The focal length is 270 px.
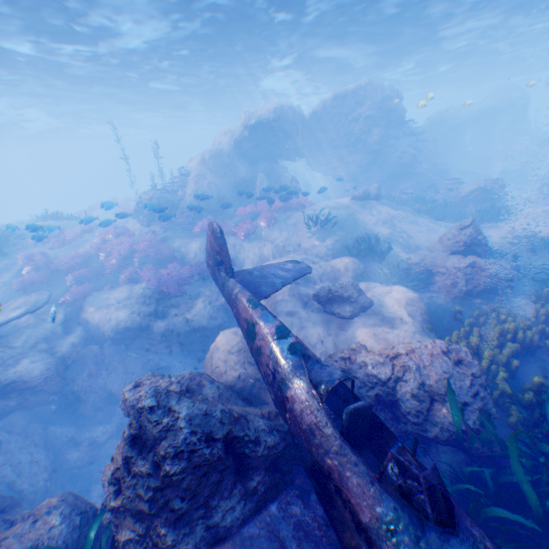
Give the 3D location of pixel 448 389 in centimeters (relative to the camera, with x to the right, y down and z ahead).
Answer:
(302, 200, 477)

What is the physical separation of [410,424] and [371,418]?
1.60 meters

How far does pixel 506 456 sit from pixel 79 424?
1448 cm

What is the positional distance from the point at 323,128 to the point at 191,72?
12.4 meters

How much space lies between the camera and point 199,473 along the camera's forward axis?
3385 mm

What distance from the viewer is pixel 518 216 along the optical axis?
14.2 m

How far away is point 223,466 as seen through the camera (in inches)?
148

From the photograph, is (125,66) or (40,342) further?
(125,66)

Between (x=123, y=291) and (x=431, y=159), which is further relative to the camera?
(x=431, y=159)

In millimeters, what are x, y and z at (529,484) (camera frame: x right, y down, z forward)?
(3386, 2783, 3643)

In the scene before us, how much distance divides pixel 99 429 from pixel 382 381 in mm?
11978

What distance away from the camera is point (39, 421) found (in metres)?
10.7

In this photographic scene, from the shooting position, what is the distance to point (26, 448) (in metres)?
9.10

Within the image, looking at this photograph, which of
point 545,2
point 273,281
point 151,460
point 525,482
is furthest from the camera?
point 545,2

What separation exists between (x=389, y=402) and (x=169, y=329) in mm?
9325

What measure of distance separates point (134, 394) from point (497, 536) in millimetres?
6098

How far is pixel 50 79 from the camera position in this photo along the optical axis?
21.6 metres

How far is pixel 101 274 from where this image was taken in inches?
590

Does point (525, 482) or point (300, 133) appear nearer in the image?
point (525, 482)

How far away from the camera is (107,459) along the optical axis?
39.4 ft

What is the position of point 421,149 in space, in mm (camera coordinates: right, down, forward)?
(12268, -10408, 22891)

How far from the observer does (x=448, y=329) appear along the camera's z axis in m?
8.02

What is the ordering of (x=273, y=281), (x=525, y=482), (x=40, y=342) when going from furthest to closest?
(x=40, y=342), (x=273, y=281), (x=525, y=482)
